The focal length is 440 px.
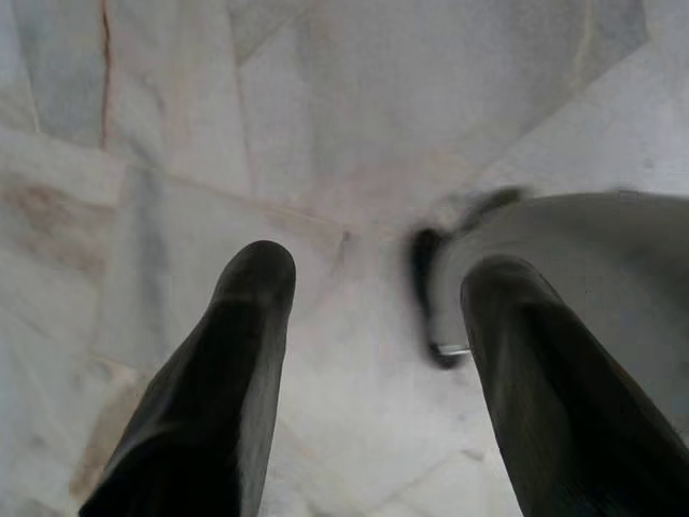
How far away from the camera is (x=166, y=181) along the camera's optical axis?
0.653 meters

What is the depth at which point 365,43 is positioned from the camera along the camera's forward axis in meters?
0.599

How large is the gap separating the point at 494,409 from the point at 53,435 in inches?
35.37

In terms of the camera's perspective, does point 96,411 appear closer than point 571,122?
No

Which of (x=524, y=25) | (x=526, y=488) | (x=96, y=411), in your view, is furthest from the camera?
(x=96, y=411)

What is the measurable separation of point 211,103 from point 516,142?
17.04 inches

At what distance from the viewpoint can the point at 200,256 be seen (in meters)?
0.664

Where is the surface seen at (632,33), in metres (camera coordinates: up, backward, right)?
(0.294, -0.567, 0.372)

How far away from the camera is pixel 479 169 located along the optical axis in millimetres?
608

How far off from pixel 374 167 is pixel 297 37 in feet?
0.685

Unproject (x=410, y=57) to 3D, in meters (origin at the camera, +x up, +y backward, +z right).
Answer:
(0.276, -0.596, 0.087)

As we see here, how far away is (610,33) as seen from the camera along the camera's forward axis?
569 millimetres

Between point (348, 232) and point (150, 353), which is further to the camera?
point (150, 353)

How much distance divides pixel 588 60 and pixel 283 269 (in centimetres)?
64.0

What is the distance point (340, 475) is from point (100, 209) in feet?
1.826

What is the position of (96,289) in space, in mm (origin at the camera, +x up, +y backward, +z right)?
(-46, -690, -395)

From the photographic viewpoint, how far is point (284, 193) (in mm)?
638

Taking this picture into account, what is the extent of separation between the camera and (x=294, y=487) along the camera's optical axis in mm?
703

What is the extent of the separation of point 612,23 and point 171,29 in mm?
598

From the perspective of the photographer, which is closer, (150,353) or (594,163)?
(594,163)

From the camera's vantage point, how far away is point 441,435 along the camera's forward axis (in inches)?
26.15

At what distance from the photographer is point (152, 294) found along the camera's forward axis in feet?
2.233

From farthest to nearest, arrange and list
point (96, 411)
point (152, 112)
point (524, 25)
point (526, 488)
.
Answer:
point (96, 411), point (152, 112), point (524, 25), point (526, 488)
